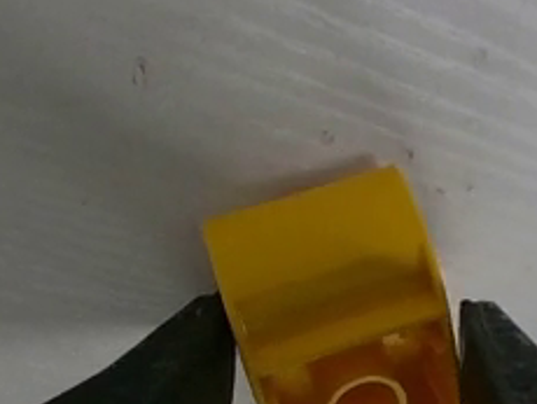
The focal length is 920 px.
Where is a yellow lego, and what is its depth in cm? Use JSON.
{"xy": [328, 274], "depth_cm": 13.9}
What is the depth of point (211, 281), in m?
0.150
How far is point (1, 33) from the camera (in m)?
0.123
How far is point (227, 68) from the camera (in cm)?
13.4
